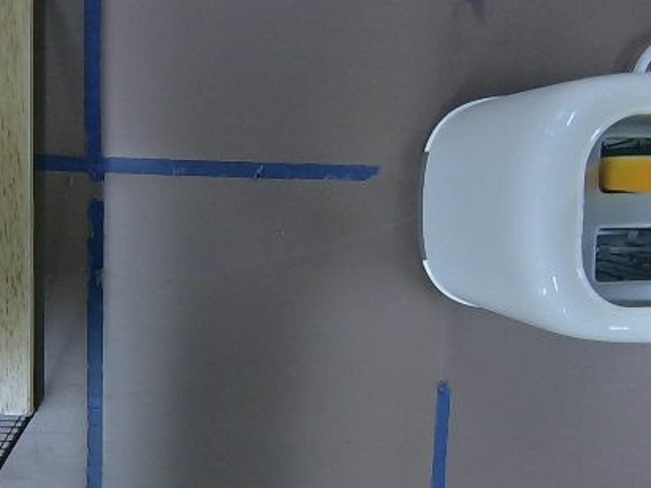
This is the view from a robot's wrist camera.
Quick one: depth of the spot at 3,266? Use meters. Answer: About 0.439 m.
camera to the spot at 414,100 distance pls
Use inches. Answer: About 19.5 in.
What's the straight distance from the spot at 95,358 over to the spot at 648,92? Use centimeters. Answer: About 34.9 cm.
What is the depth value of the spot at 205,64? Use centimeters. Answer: About 46.7 cm.
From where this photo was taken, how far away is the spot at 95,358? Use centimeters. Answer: About 46.7 cm.
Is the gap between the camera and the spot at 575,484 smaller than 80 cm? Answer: Yes.
